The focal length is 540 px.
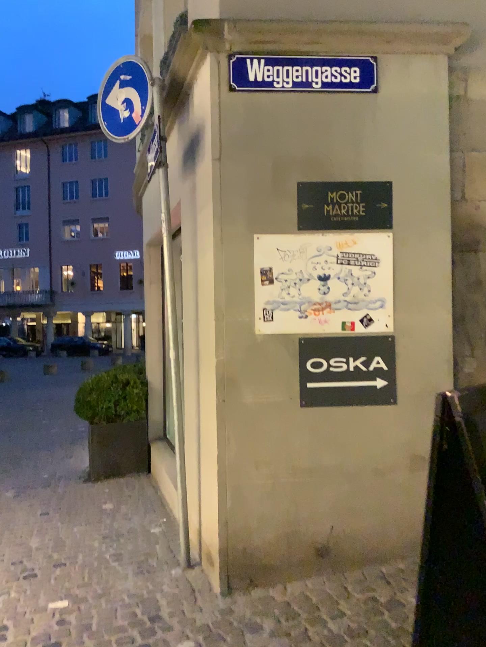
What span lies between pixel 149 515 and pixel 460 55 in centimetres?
402

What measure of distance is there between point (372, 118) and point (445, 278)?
1013mm

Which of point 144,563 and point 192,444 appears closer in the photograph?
point 192,444

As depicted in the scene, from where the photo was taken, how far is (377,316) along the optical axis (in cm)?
307

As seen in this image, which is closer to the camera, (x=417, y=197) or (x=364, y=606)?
(x=364, y=606)

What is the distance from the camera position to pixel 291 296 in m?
3.04

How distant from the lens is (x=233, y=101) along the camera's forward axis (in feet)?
9.93

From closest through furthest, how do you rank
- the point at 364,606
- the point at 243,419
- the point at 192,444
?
1. the point at 364,606
2. the point at 243,419
3. the point at 192,444

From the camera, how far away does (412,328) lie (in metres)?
3.09

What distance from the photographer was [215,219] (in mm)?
3020

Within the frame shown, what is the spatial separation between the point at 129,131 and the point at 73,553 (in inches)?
116

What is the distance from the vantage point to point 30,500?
480 centimetres

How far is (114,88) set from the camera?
11.6ft

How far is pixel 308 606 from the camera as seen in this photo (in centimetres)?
269

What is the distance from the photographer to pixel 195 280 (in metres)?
3.07

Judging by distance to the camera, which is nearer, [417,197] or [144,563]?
[417,197]

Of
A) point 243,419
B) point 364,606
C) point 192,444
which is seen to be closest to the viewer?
point 364,606

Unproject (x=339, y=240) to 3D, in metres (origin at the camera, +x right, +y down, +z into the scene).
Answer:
(0.55, -0.44, 3.06)

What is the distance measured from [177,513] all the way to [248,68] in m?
2.79

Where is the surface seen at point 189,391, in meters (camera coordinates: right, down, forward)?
(-0.31, 0.45, 3.23)

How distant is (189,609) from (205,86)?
9.35 ft

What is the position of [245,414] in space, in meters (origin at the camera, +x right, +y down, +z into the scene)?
(0.02, 0.55, 3.03)

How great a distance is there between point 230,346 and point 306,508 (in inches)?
39.9
